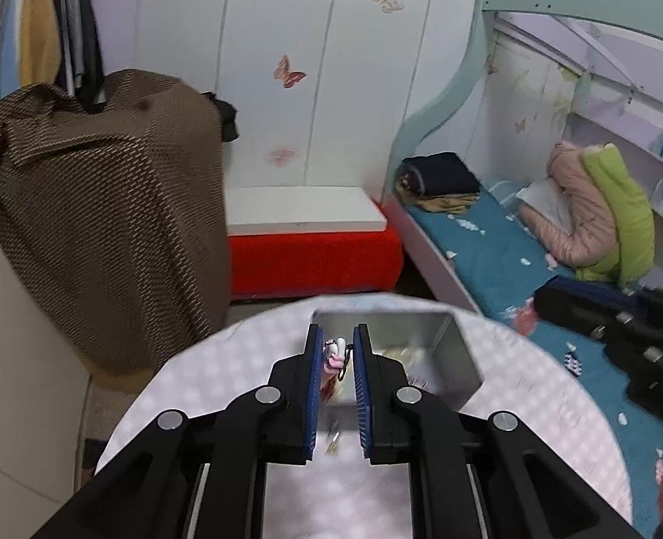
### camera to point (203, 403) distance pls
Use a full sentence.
The depth at point (203, 403) is 26.2cm.

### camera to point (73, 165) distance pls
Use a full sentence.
The depth at point (73, 165) is 39.9cm.

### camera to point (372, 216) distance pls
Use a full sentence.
The depth at point (372, 216) is 120.9cm.

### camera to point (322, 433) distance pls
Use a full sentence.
The depth at point (322, 433) is 25.8cm.

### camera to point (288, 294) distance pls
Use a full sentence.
The depth at point (288, 294) is 125.1cm.

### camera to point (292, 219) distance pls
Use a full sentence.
The depth at point (292, 219) is 112.5cm.

